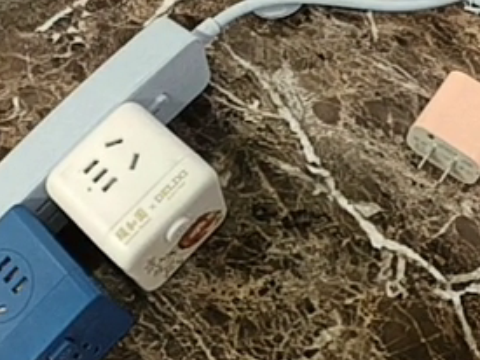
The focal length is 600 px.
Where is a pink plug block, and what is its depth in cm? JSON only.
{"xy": [466, 121], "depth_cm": 29.0}
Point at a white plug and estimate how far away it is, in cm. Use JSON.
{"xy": [144, 196], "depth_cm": 23.9}
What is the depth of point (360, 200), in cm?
30.1
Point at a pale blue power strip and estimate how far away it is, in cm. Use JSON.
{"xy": [159, 72], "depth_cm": 26.8}
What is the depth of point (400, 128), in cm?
31.6
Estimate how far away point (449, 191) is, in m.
0.306
